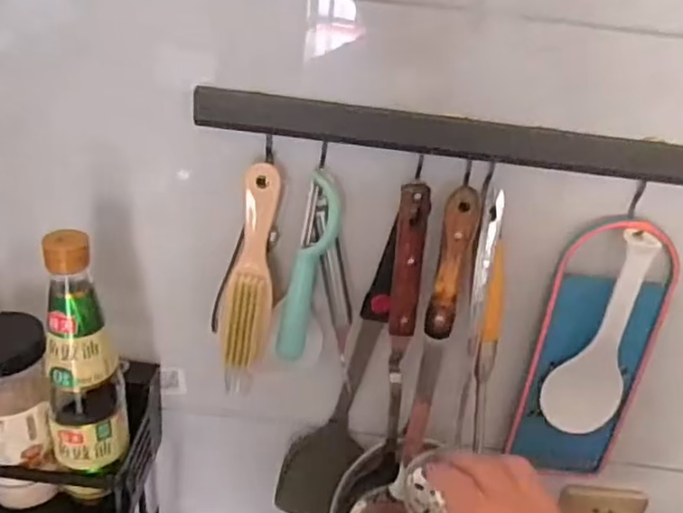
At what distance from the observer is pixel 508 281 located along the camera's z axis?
0.556 meters

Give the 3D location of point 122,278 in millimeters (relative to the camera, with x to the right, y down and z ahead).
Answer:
(-194, 20, 578)

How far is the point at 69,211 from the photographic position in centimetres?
55.1

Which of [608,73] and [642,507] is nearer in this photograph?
[608,73]

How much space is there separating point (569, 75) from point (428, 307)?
0.211 meters

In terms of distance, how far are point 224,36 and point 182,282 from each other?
8.84 inches

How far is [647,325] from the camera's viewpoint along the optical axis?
1.840 ft

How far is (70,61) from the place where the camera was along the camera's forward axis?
1.710ft

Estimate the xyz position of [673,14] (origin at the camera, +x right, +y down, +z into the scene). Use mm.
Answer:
(241, -175, 474)

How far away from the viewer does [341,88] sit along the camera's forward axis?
1.749 ft

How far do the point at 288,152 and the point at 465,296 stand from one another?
0.606 ft

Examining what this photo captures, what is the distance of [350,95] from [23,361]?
13.26 inches

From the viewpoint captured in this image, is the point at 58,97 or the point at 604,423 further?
the point at 604,423

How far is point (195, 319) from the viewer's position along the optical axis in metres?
0.628

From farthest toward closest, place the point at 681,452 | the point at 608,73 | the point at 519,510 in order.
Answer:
the point at 681,452 → the point at 608,73 → the point at 519,510

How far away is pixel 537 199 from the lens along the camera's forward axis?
1.728 ft

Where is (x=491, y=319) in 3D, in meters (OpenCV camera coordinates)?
(0.123, 0.051, 0.536)

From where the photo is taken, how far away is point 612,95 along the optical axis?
1.639ft

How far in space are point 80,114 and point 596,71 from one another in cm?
40.8

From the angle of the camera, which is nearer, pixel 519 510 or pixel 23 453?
pixel 519 510

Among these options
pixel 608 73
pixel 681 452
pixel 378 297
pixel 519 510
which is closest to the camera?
pixel 519 510

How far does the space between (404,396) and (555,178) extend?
228 millimetres

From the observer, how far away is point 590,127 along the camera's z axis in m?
0.508
